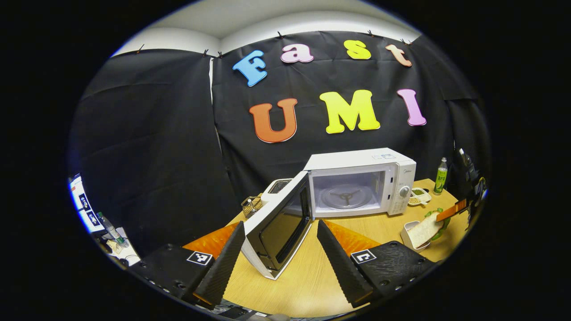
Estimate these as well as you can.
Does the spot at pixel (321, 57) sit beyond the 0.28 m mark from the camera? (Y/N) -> Y.
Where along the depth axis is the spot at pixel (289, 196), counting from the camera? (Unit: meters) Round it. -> 0.32
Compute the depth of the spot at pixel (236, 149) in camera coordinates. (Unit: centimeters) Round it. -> 85
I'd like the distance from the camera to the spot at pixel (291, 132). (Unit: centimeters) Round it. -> 80
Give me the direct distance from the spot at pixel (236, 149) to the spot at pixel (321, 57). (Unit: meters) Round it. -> 0.88
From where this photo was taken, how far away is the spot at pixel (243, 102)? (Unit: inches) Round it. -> 32
